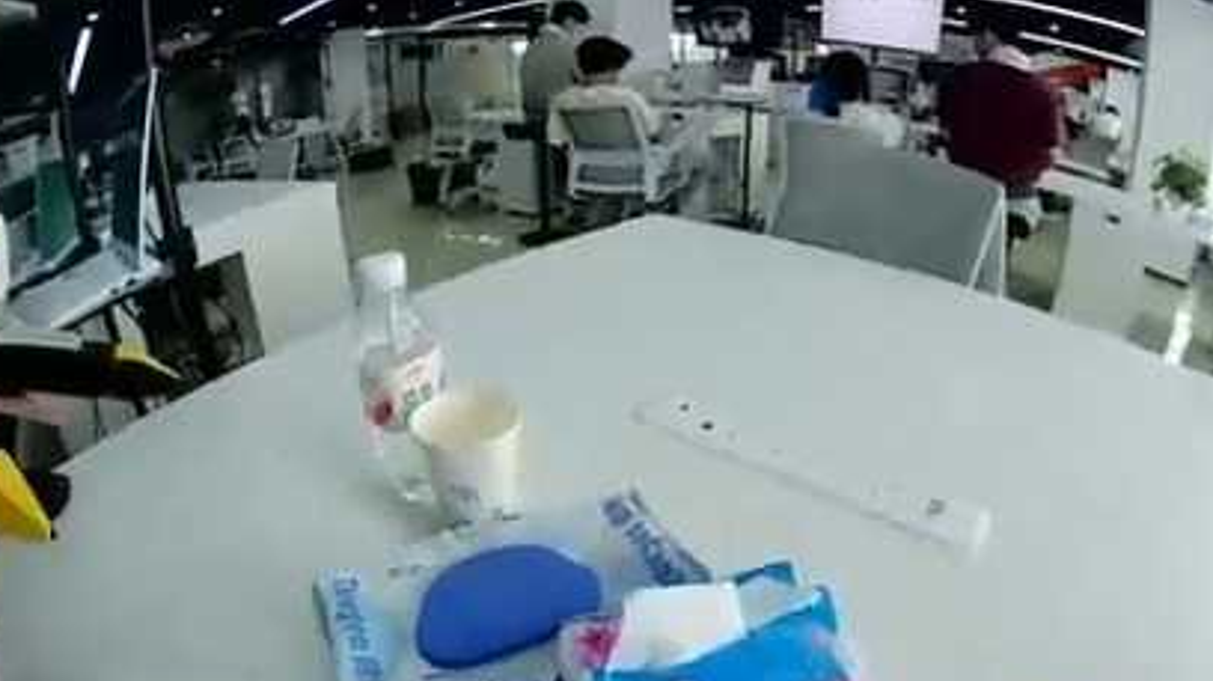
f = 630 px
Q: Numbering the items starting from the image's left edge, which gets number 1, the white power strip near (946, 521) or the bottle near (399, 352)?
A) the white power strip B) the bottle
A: B
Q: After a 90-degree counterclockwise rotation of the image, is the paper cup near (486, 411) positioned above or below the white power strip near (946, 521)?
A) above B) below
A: B
